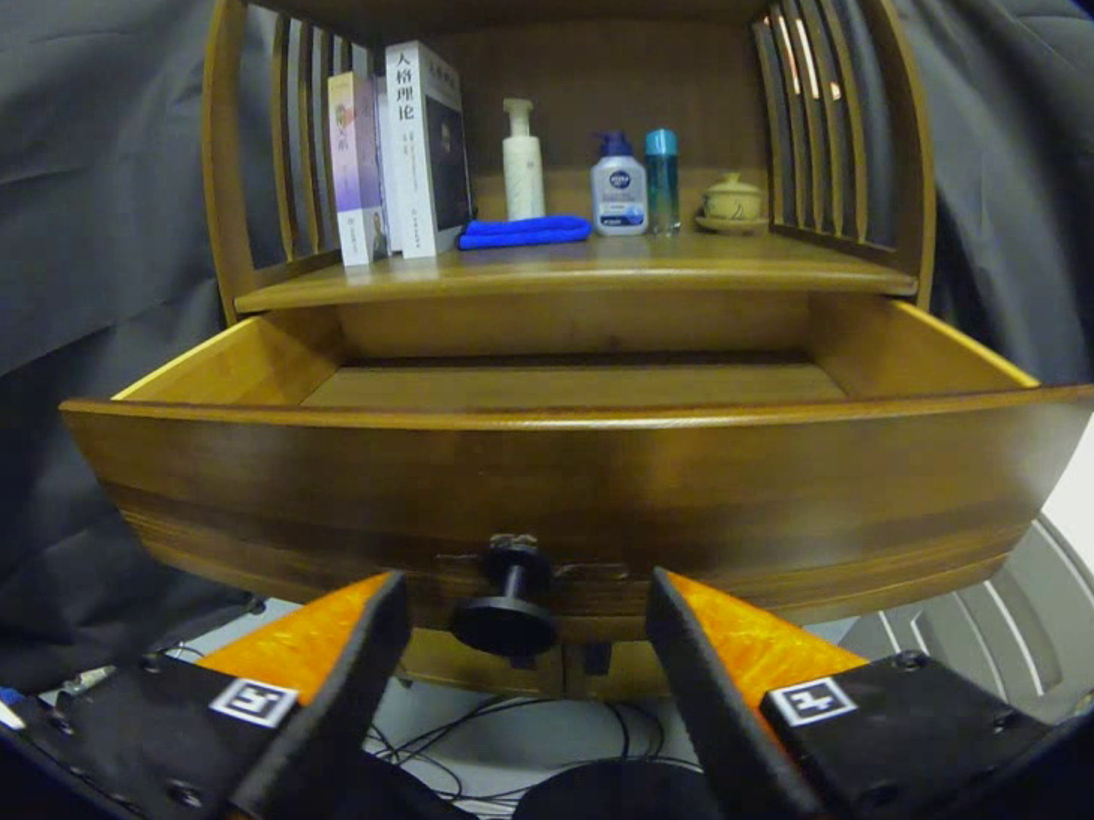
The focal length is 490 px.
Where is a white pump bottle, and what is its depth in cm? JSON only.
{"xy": [522, 164], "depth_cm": 49.3}
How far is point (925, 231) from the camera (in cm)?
24.0
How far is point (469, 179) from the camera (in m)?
0.601
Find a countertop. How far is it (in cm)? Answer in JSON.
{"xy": [586, 267], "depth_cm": 32.6}
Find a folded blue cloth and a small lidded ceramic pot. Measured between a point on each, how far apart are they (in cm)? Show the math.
Folded blue cloth: at (525, 233), depth ≈ 47.6 cm
Small lidded ceramic pot: at (732, 201), depth ≈ 49.1 cm
Difference in the image plane ≈ 24.2 cm
Depth difference = 49.1 − 47.6 = 1.5 cm
Total distance = √(difference in the image plane² + depth difference²) = √(24.2² + 1.5²) = 24.2 cm
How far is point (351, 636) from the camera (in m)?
0.098
